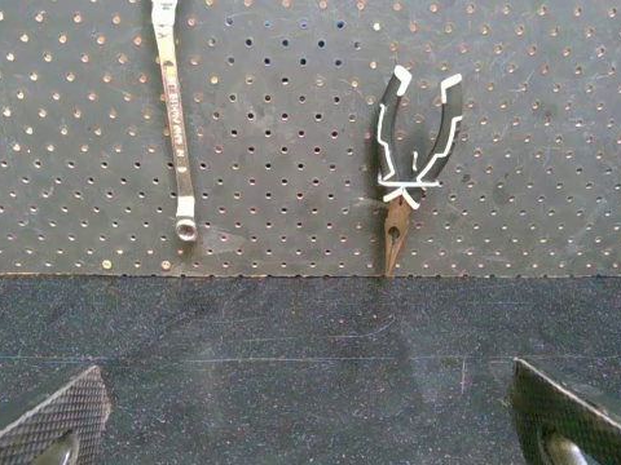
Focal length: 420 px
The z-distance from the camera to the pegboard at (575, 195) is 0.355 metres.
The side offset from the fingertips to the pegboard works out to 0.219 metres right.
